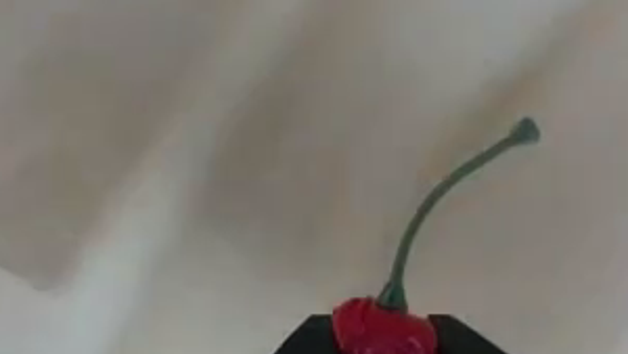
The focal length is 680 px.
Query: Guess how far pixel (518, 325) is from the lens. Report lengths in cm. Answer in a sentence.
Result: Pixel (518, 325) sits 12.3 cm from the camera.
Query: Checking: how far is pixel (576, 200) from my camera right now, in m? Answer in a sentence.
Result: The z-distance from the camera to pixel (576, 200) is 0.116 m.
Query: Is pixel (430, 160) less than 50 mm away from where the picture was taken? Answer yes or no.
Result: no
